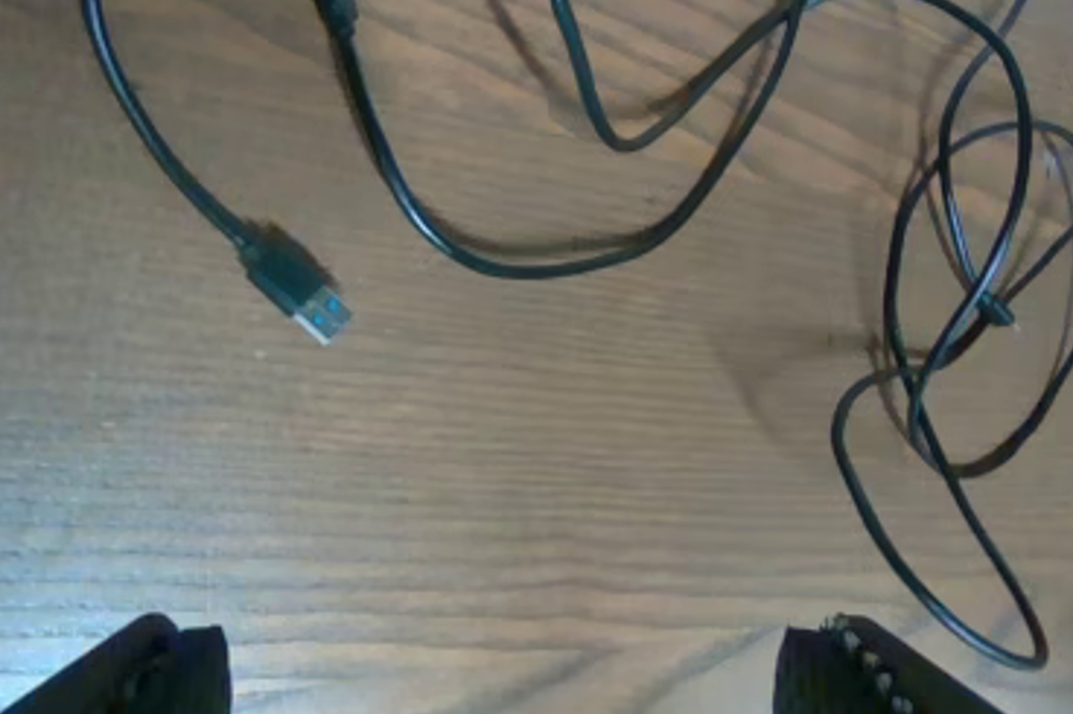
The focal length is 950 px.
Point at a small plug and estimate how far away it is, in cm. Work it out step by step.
Location: (290, 278)
Opposite edges: (254, 240), (342, 329)
Size in the image = √((342 − 254)² + (329 − 240)²) = 125 px
Real size ≈ 3.5 cm
Depth = focal length × real size ÷ size in the image = 950 × 3.5 ÷ 125 = 26.6 cm
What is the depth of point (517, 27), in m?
0.319
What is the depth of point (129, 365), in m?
0.256
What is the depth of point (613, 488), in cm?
34.2
